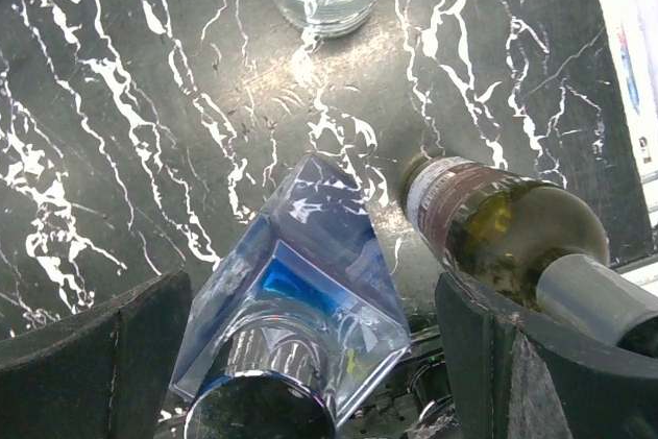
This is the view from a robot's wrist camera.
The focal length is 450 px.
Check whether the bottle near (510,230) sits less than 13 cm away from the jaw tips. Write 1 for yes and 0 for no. 1
